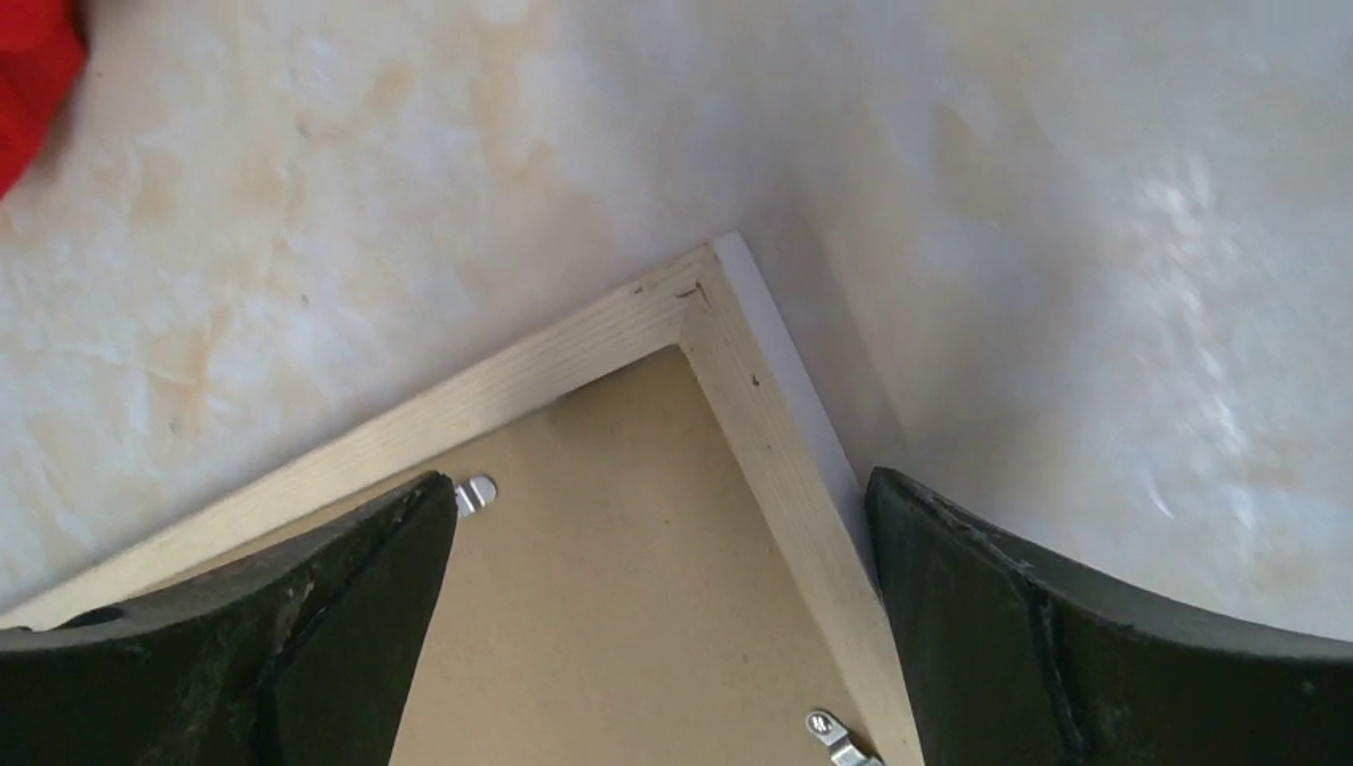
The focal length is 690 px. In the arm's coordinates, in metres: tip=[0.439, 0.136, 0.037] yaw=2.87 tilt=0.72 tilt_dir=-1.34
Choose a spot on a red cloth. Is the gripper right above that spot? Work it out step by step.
Red cloth: at (40, 43)
Spot straight below the gripper: (686, 458)
Offset right in the picture ≈ -0.183 m
Offset up in the picture ≈ 0.099 m
Picture right, in the arm's axes = (cos(yaw), sin(yaw)) = (cos(2.87), sin(2.87)) = (-0.963, 0.268)
Picture up, in the arm's axes = (-sin(yaw), cos(yaw)) = (-0.268, -0.963)
Move = offset right * picture right + offset up * picture up = -0.183 * (-0.963, 0.268) + 0.099 * (-0.268, -0.963) = (0.150, -0.144) m
Target = tip + move = (0.439, 0.136) + (0.150, -0.144) = (0.589, -0.008) m
Distance to move = sqrt(0.150^2 + (-0.144)^2) = 0.208 m
Lined up (within 0.02 m)? 0.208 >= 0.02, so no
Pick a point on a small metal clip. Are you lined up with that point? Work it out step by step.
Small metal clip: at (824, 726)
Spot straight below the gripper: (686, 458)
Offset right in the picture ≈ 0.037 m
Offset up in the picture ≈ -0.066 m
Picture right, in the arm's axes = (cos(yaw), sin(yaw)) = (cos(2.87), sin(2.87)) = (-0.963, 0.268)
Picture up, in the arm's axes = (-sin(yaw), cos(yaw)) = (-0.268, -0.963)
Move = offset right * picture right + offset up * picture up = 0.037 * (-0.963, 0.268) + (-0.066) * (-0.268, -0.963) = (-0.018, 0.073) m
Target = tip + move = (0.439, 0.136) + (-0.018, 0.073) = (0.421, 0.209) m
Distance to move = sqrt((-0.018)^2 + 0.073^2) = 0.075 m
Lined up (within 0.02 m)? 0.075 >= 0.02, so no
